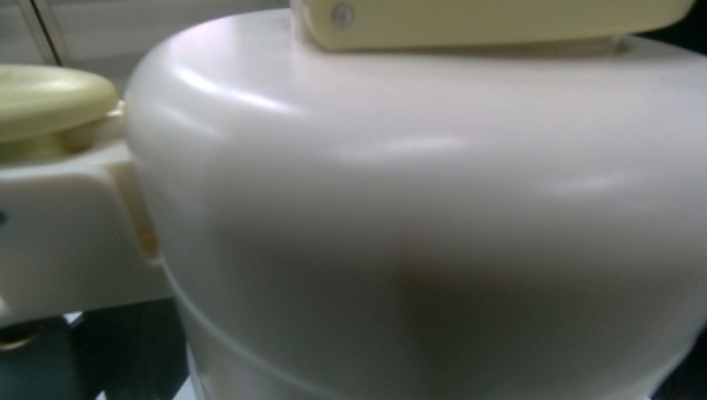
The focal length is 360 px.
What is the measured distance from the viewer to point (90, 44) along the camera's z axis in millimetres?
1127

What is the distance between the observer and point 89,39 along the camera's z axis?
3.671 feet

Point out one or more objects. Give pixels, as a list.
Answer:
- cream lid [486, 20]

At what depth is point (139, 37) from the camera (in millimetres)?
1206
